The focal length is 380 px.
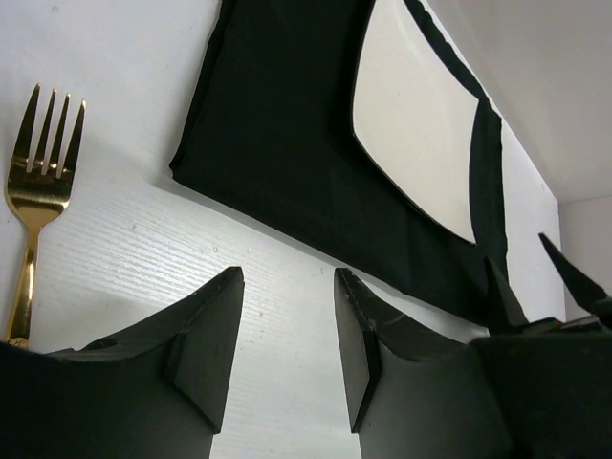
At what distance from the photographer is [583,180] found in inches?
30.89

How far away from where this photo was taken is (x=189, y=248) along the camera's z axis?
210 mm

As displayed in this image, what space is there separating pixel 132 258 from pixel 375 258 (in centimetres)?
18.1

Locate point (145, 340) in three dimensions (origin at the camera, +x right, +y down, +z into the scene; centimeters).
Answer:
(-3.4, 2.2, 7.7)

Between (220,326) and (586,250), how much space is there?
931 millimetres

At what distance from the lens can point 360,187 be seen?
0.302 m

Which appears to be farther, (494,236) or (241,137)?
(494,236)

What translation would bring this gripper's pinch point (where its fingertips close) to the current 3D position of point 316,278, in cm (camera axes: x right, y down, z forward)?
(1.2, 1.6, 12.4)

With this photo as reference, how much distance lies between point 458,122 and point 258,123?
30.0 cm

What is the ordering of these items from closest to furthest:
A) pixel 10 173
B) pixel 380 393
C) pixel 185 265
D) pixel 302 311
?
pixel 380 393
pixel 10 173
pixel 185 265
pixel 302 311

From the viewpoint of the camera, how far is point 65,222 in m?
0.170

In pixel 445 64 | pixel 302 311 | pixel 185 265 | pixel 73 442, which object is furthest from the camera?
pixel 445 64

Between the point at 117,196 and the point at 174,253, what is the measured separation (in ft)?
0.135

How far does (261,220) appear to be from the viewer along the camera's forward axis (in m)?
0.236

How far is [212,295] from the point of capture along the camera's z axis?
109 millimetres

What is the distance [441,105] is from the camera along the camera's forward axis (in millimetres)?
419

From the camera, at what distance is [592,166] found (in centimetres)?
74.5

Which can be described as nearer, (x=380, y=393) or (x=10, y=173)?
(x=380, y=393)

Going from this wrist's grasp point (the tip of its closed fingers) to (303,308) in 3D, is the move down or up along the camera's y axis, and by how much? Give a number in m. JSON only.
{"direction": "down", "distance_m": 0.035}

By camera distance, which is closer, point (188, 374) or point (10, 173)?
point (188, 374)

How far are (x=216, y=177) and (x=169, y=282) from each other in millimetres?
62

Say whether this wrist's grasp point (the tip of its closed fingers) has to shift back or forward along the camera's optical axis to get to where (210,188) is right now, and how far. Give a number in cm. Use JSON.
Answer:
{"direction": "forward", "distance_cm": 5.9}

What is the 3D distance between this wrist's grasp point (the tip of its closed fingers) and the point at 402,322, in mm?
67

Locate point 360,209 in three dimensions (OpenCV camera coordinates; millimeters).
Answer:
(41, -20, 296)

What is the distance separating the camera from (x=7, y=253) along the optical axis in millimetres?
154

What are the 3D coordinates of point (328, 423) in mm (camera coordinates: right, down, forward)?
(14, 131, 260)

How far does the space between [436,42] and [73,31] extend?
40.7 centimetres
